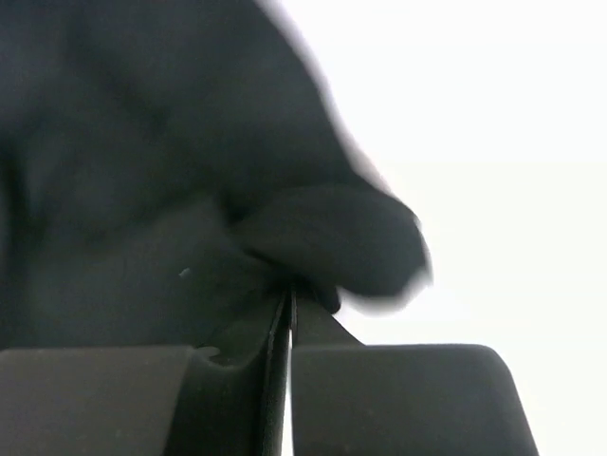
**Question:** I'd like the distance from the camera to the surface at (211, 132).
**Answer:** Around 0.148 metres.

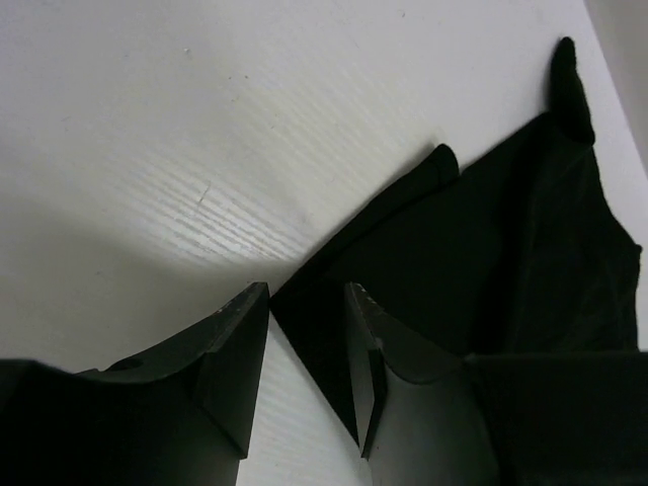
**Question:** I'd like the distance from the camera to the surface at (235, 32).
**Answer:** Around 0.138 metres.

